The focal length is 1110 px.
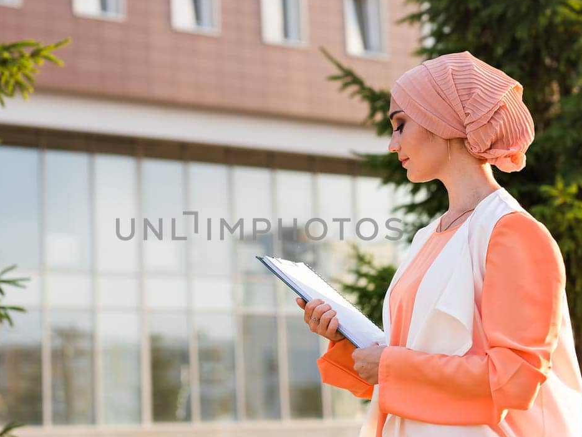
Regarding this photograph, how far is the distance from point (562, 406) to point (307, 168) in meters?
21.1

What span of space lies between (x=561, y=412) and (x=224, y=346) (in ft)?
65.5

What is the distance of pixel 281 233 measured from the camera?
909 inches

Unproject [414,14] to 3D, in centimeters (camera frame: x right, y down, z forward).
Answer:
(88, -146, 798)

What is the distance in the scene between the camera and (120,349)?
20.9 m

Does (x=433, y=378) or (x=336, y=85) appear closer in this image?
(x=433, y=378)

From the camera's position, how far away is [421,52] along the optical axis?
7869 millimetres

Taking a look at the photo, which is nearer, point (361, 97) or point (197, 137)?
point (361, 97)

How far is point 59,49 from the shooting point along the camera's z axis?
63.2 ft

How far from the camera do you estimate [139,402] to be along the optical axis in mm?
20929

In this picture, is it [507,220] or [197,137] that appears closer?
[507,220]

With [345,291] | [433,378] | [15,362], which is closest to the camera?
[433,378]

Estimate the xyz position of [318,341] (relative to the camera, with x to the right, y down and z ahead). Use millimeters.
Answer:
(580, 2599, 23511)

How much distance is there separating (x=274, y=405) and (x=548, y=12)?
645 inches

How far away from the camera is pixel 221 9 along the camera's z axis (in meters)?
21.5

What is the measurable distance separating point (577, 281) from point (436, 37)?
2129 millimetres

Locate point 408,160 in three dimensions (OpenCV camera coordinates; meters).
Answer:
(0.27, -0.14, 2.60)

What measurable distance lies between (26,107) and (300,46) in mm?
5886

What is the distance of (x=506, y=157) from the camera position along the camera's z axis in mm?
2529

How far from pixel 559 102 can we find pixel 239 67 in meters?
14.7

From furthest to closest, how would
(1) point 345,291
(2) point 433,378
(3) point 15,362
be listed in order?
(3) point 15,362 > (1) point 345,291 > (2) point 433,378

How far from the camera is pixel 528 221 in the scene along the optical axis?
7.69ft

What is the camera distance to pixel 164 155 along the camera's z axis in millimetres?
21740
